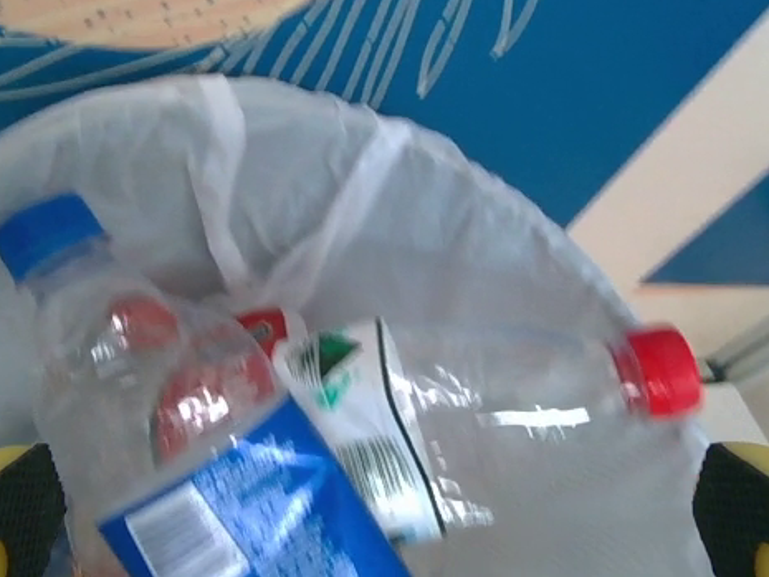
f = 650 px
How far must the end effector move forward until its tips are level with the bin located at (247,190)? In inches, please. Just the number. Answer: 7.1
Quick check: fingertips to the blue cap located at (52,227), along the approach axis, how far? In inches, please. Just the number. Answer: 4.2
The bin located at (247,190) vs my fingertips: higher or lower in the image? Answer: Higher.
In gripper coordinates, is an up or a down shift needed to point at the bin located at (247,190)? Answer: down
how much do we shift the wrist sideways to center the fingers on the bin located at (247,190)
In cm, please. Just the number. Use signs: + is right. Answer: -5.1
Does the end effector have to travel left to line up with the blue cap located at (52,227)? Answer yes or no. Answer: Yes.
